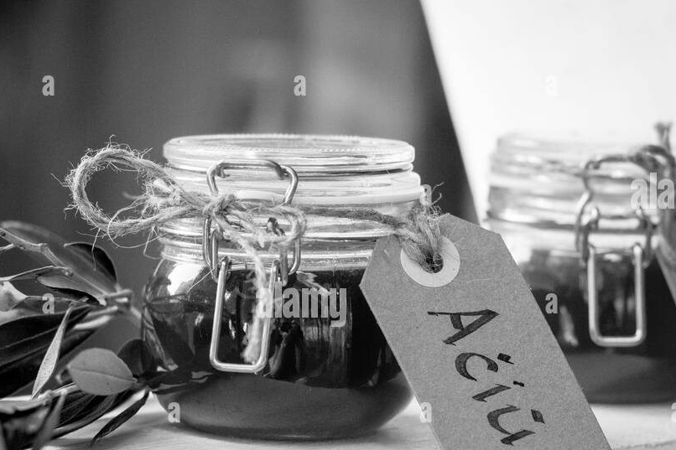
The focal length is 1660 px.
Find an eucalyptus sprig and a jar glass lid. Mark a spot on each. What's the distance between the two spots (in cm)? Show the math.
Eucalyptus sprig: pixel (27, 313), depth ≈ 51.2 cm
Jar glass lid: pixel (293, 152), depth ≈ 49.4 cm
Offset in the image plane ≈ 9.5 cm
Depth offset = 51.2 - 49.4 = 1.8 cm
Distance = sqrt(offset in the image plane^2 + depth offset^2) = sqrt(9.5^2 + 1.8^2) = 9.7 cm
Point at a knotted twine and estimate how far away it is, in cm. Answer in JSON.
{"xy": [231, 221], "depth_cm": 48.7}
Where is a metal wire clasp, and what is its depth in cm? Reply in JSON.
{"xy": [225, 265], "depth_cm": 48.5}
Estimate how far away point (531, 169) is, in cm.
56.6
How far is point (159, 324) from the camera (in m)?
0.51
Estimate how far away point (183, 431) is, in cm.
52.2
